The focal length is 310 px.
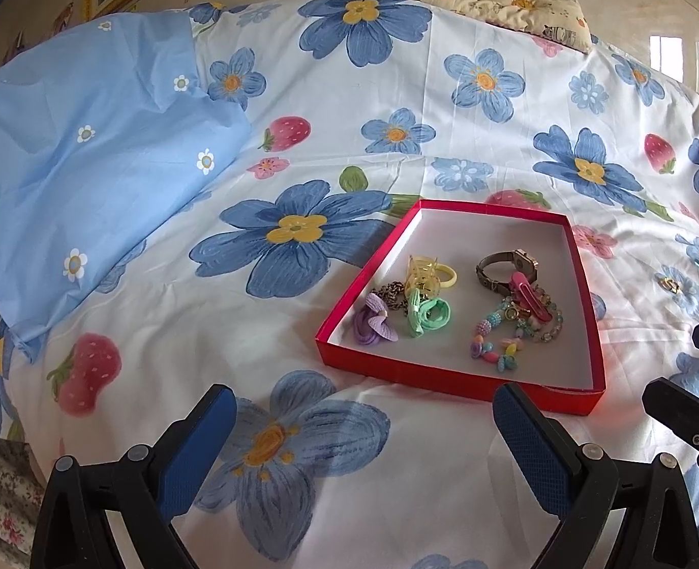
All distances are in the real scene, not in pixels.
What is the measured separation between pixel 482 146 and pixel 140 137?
678 mm

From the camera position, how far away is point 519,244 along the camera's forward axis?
0.34m

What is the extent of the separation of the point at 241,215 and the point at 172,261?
133 mm

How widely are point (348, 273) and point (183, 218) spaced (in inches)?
12.88

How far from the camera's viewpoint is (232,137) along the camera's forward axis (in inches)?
23.23

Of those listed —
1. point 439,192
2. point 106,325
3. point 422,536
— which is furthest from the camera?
point 439,192

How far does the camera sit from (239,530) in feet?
0.42

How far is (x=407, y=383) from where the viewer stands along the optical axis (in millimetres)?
206

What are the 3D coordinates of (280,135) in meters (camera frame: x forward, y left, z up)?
(0.639, 0.157, 0.333)

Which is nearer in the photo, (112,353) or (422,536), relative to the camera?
(422,536)

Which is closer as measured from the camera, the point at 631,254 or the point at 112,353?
the point at 112,353

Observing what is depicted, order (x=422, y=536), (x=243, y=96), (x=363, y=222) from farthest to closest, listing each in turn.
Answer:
(x=243, y=96) > (x=363, y=222) > (x=422, y=536)

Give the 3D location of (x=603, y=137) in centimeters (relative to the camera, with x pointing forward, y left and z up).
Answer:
(49.2, -58.4, 35.4)

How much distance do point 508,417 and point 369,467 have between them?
87 millimetres

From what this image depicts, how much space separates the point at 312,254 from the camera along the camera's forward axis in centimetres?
36.9

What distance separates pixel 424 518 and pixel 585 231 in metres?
0.42

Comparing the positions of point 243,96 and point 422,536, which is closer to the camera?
point 422,536

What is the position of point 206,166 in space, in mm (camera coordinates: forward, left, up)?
(534, 277, 228)

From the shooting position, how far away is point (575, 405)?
0.15 metres

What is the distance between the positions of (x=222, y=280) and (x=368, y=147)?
402 mm

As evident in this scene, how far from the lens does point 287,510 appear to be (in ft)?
0.44

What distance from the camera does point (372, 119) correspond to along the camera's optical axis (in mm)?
593

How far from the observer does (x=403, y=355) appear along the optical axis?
24.1cm
